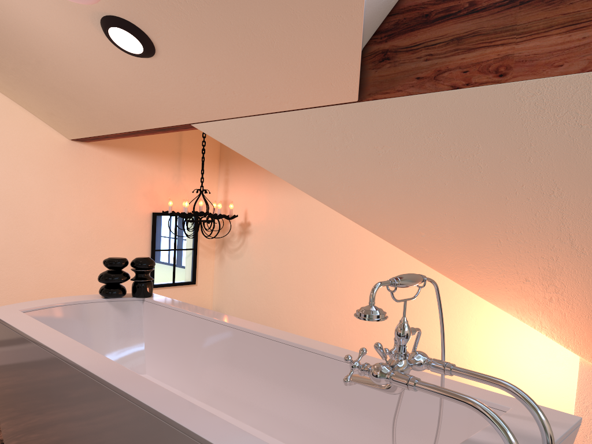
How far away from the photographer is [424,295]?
3.23 m

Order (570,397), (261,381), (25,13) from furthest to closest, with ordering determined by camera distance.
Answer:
1. (570,397)
2. (25,13)
3. (261,381)

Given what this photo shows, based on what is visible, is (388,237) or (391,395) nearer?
(391,395)

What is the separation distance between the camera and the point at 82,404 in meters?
1.53

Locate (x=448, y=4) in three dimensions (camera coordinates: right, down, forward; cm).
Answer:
(50, -78, 167)

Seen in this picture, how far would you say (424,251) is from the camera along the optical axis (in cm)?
222

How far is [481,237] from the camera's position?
6.48 ft

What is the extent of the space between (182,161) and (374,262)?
1.95m

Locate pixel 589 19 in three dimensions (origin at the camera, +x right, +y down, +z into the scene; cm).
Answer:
(79, -60, 138)

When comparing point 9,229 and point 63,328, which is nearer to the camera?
point 63,328

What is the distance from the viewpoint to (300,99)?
205 centimetres

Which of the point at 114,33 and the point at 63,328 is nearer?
the point at 114,33

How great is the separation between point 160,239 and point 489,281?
9.59 ft

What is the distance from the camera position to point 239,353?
82.9 inches

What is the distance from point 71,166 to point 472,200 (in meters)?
2.95

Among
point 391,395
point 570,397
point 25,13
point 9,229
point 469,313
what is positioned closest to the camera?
point 391,395

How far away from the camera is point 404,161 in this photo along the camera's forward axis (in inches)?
76.9

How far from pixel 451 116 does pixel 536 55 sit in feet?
1.04

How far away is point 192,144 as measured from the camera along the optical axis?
4.44m

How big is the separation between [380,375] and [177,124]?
2015 millimetres

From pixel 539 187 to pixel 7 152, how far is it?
325 cm

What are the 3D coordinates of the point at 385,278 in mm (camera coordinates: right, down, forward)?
(598, 244, 3432)

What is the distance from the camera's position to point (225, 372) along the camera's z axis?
2169 millimetres
